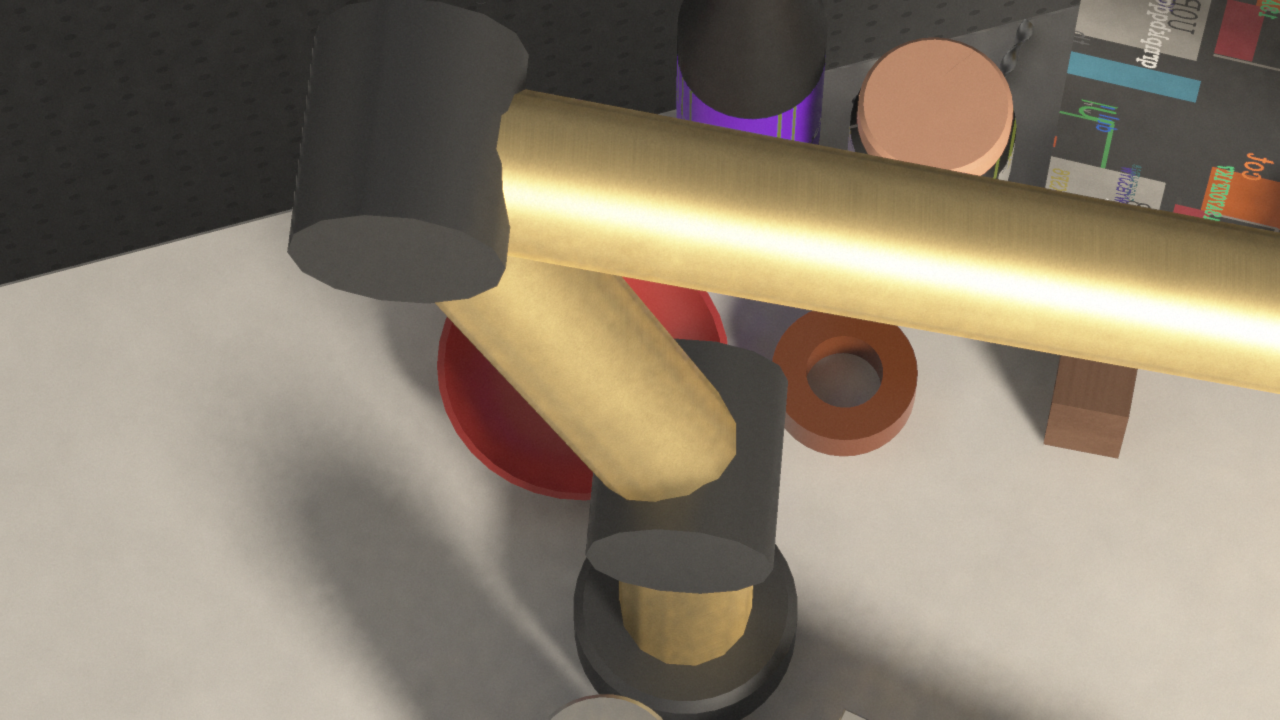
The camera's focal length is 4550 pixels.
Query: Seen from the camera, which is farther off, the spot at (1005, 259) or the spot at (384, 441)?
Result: The spot at (384, 441).
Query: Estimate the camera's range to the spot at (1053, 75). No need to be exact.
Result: 2.0 m.
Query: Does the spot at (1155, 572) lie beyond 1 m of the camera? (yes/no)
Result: Yes.
